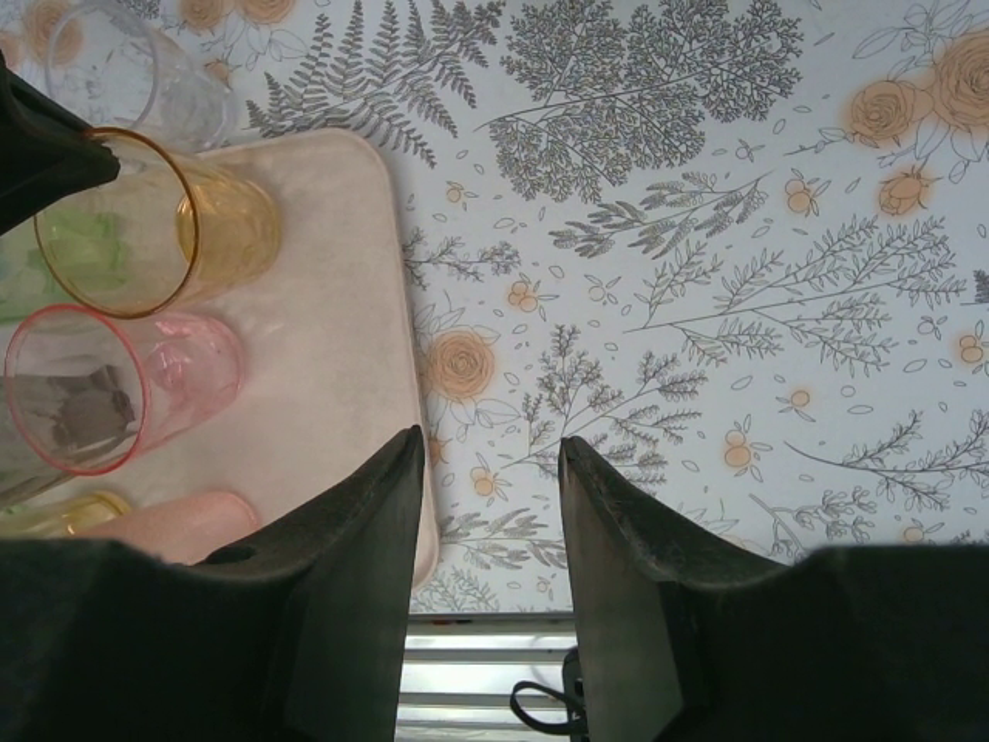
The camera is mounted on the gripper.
camera fixed. does the tray located at (325, 325) move left or right to get centred horizontally?
[A] left [B] right

[B]

what's the camera-frame offset from the tray located at (325, 325) to the pink cloth located at (183, 529) (left/right, up/down, forward/back)?
[A] right 7.0 cm, down 11.2 cm, back 2.8 cm [B] left 7.0 cm, down 11.2 cm, back 2.8 cm [C] left 7.0 cm, up 11.2 cm, back 2.8 cm [D] right 7.0 cm, up 11.2 cm, back 2.8 cm

[B]

